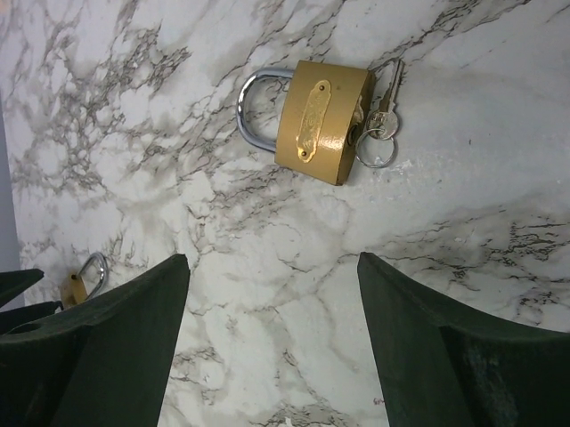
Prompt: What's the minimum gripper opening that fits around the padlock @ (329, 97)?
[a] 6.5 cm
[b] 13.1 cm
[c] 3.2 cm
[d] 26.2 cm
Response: [a] 6.5 cm

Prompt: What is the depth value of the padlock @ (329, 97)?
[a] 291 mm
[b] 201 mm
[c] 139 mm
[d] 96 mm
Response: [b] 201 mm

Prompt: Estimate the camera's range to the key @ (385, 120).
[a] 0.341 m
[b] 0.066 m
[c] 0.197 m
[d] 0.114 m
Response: [c] 0.197 m

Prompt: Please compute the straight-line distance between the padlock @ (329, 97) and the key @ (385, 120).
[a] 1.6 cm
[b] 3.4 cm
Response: [b] 3.4 cm

